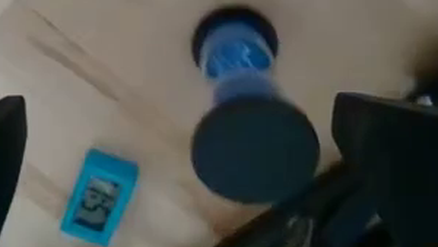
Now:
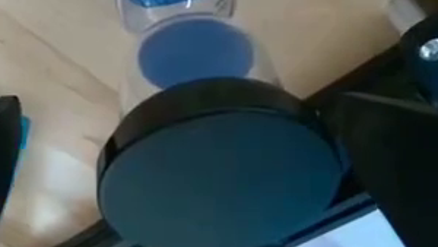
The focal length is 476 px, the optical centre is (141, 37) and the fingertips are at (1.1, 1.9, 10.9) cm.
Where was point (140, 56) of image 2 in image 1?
[215, 92]
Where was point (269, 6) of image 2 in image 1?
[306, 85]
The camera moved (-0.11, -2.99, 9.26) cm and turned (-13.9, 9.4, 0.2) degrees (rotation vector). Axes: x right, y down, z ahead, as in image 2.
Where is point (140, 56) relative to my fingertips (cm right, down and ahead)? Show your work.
In image 1: (215, 92)
Lens distortion: small
Corrected for the turn = (215, 92) rotated by (13.9, -9.4, -0.2) degrees = (136, -24)
Shift in y = -24 − 56 = -80 px
Pixels from centre = -24 − 37 = -61 px
Depth = (focal length × move down − pixels from centre × move ahead) / shift = (476 × (-2.99) − (-61) × 9.26) / (-80) = (-1423.24 − (-564.86)) / (-80) = -858.38 / (-80) = 10.7 cm
Right of the camera = (x − centre x) × depth / focal length = (140 − 141) × 10.7 / 476 = 0.0 cm
Down from the camera = (y − centre y) × depth / focal length = (56 − 37) × 10.7 / 476 = 0.4 cm
From the fingertips = (right, down, depth) − fingertips = (0.0, 0.4, 10.7) − (1.1, 1.9, 10.9) = (-1.1, -1.5, -0.2) cm
Is that point where the fingertips would close? maybe
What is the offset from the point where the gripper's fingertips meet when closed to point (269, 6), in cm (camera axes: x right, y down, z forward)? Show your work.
In image 1: (306, 85)
Lens distortion: small
Corrected for the turn = (306, 85) rotated by (13.9, -9.4, -0.2) degrees = (223, -31)
Shift in x = 223 − 269 = -46 px
Pixels from centre = 223 − 141 = 82 px
Depth = (focal length × move right − pixels from centre × move ahead) / shift = (476 × (-0.11) − 82 × 9.26) / (-46) = (-52.36 − 759.32) / (-46) = -811.68 / (-46) = 17.6 cm
Right of the camera = (x − centre x) × depth / focal length = (269 − 141) × 17.6 / 476 = 4.7 cm
Down from the camera = (y − centre y) × depth / focal length = (6 − 37) × 17.6 / 476 = -1.1 cm
From the fingertips = (right, down, depth) − fingertips = (4.7, -1.1, 17.6) − (1.1, 1.9, 10.9) = (3.6, -3.0, 6.7) cm
Is that point where the fingertips would close? no
